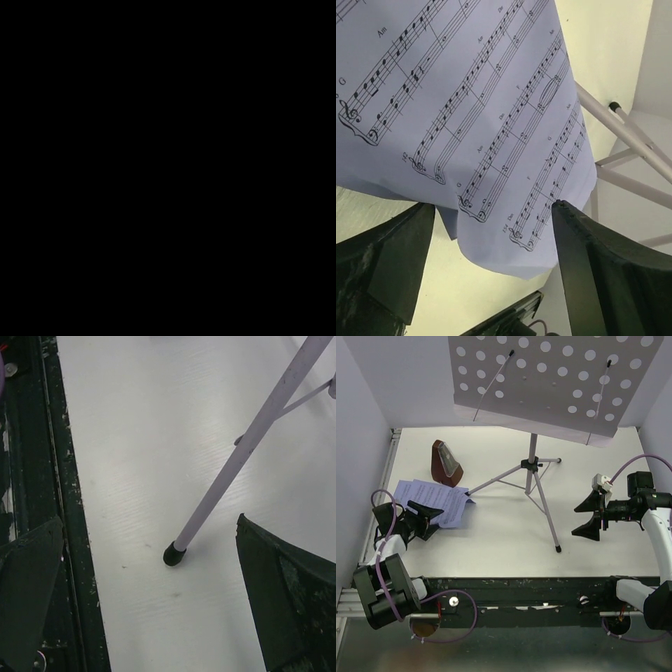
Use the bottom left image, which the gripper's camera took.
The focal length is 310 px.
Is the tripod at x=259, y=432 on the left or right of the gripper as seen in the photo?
Right.

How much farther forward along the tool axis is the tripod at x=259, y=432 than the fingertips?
Approximately 93 mm.

